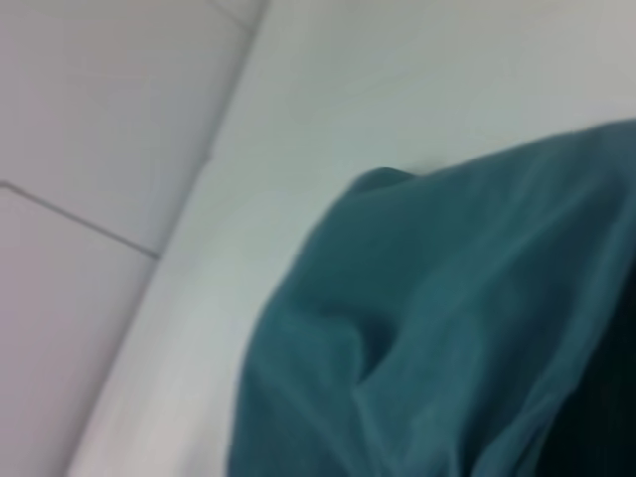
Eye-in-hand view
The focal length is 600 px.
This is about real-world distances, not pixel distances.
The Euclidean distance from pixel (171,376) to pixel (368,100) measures thirty-four centimetres.
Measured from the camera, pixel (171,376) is sixty-two centimetres away.
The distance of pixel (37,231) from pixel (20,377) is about nineteen centimetres.
